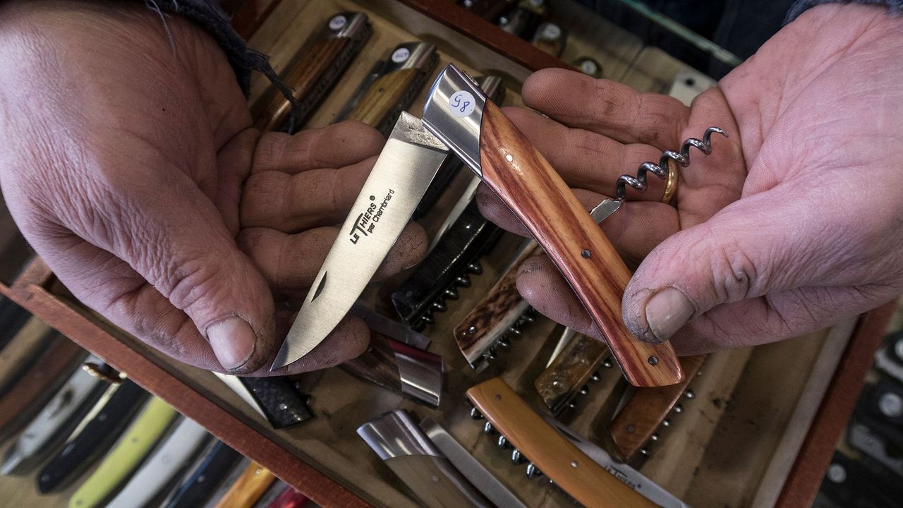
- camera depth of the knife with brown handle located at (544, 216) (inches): 8.5
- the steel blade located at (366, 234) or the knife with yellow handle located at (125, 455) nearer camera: steel blade
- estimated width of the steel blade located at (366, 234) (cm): 1.6
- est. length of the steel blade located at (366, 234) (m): 0.090
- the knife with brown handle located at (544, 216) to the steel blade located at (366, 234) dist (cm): 5.6
